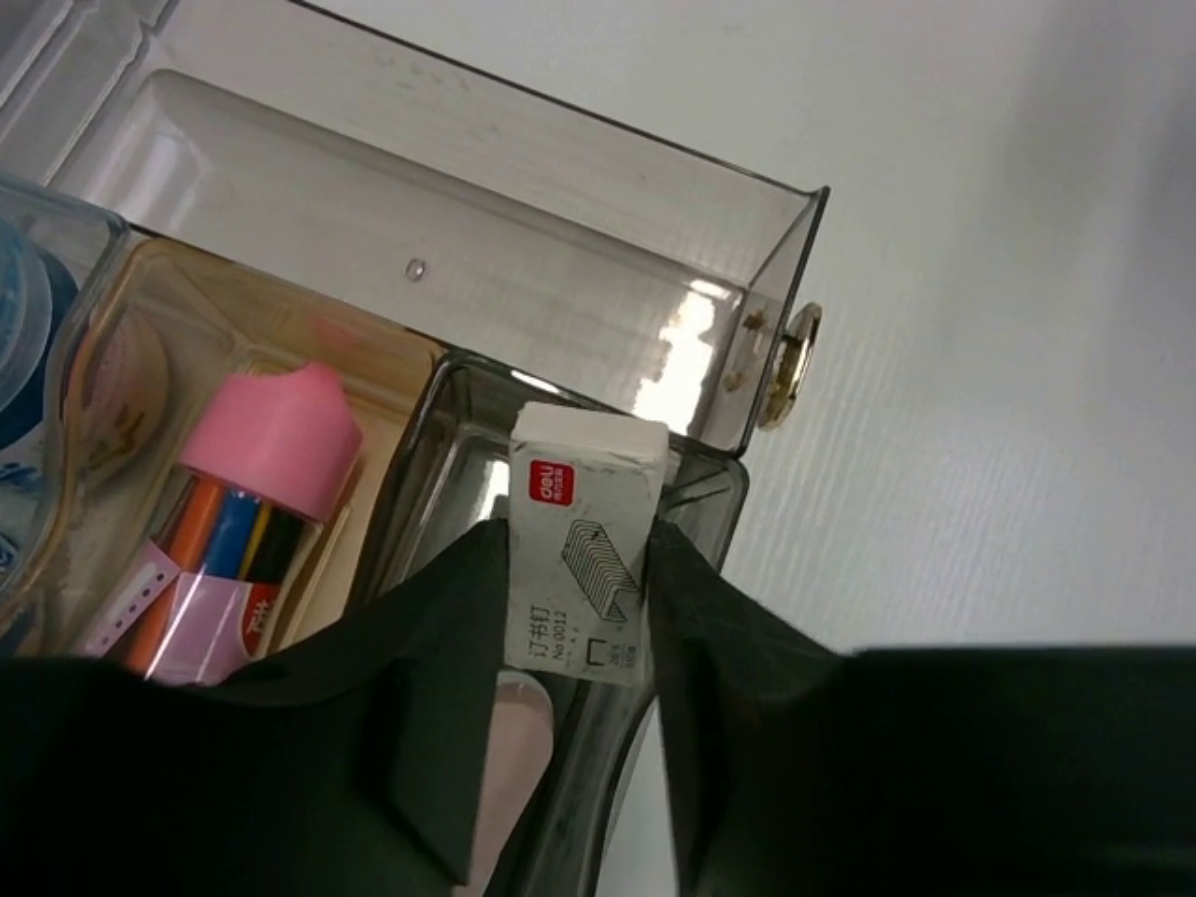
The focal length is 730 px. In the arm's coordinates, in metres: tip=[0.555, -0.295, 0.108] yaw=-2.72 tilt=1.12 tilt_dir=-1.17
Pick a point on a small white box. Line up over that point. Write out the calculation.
Small white box: at (587, 468)
Where the gripper would land: (571, 540)
Gap right in the picture: about 0.003 m
Gap up in the picture: about 0.010 m
Picture right, in the arm's axes = (cos(yaw), sin(yaw)) = (cos(-2.72), sin(-2.72)) = (-0.912, -0.409)
Picture up, in the arm's axes = (-sin(yaw), cos(yaw)) = (0.409, -0.912)
Move = gap right * picture right + gap up * picture up = 0.003 * (-0.912, -0.409) + 0.010 * (0.409, -0.912) = (0.001, -0.010) m
Target = tip + move = (0.555, -0.295) + (0.001, -0.010) = (0.556, -0.305) m
Length of the move = sqrt(0.001^2 + (-0.010)^2) = 0.010 m
Lined up to begin with (within 0.02 m)? 0.010 < 0.02, so yes
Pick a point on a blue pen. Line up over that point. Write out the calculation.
Blue pen: at (238, 509)
Where the gripper would land: (571, 540)
Gap right in the picture: about -0.085 m
Gap up in the picture: about 0.013 m
Picture right, in the arm's axes = (cos(yaw), sin(yaw)) = (cos(-2.72), sin(-2.72)) = (-0.912, -0.409)
Picture up, in the arm's axes = (-sin(yaw), cos(yaw)) = (0.409, -0.912)
Move = gap right * picture right + gap up * picture up = -0.085 * (-0.912, -0.409) + 0.013 * (0.409, -0.912) = (0.083, 0.023) m
Target = tip + move = (0.555, -0.295) + (0.083, 0.023) = (0.638, -0.272) m
Length of the move = sqrt(0.083^2 + 0.023^2) = 0.086 m
Lined up to begin with (within 0.02 m)? 0.086 >= 0.02, so no
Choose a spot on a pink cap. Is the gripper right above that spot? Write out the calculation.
Pink cap: at (281, 438)
Where the gripper would land: (571, 540)
Gap right in the picture: about -0.076 m
Gap up in the picture: about 0.032 m
Picture right, in the arm's axes = (cos(yaw), sin(yaw)) = (cos(-2.72), sin(-2.72)) = (-0.912, -0.409)
Picture up, in the arm's axes = (-sin(yaw), cos(yaw)) = (0.409, -0.912)
Move = gap right * picture right + gap up * picture up = -0.076 * (-0.912, -0.409) + 0.032 * (0.409, -0.912) = (0.082, 0.002) m
Target = tip + move = (0.555, -0.295) + (0.082, 0.002) = (0.637, -0.293) m
Length of the move = sqrt(0.082^2 + 0.002^2) = 0.082 m
Lined up (within 0.02 m)? 0.082 >= 0.02, so no
